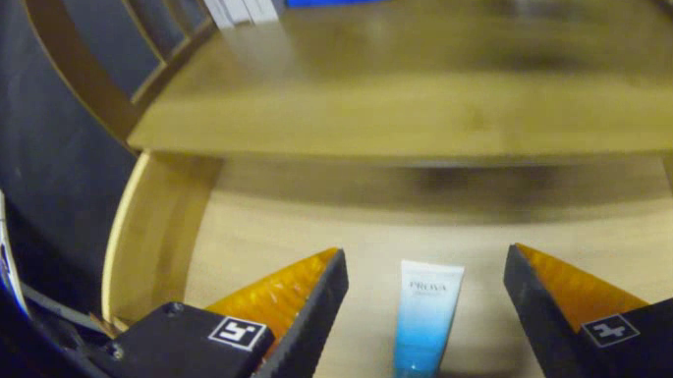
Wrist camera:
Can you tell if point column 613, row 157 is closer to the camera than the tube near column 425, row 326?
yes
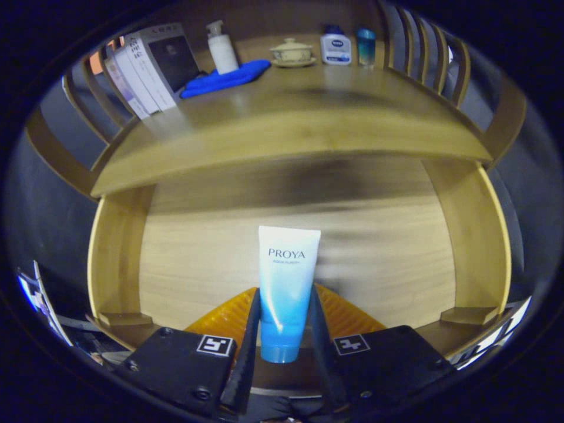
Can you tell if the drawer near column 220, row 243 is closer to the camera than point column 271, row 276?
no
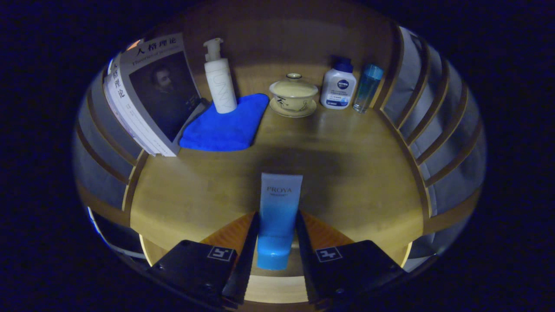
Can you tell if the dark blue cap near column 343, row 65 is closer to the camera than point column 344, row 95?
yes
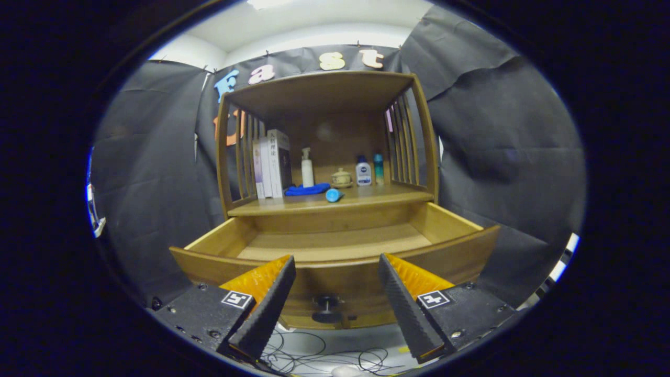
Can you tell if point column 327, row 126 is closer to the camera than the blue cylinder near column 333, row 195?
no
